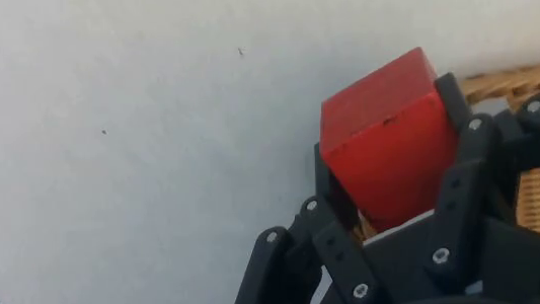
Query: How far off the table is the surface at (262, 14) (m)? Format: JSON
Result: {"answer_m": 0.000}
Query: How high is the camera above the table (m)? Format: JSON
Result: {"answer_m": 0.364}
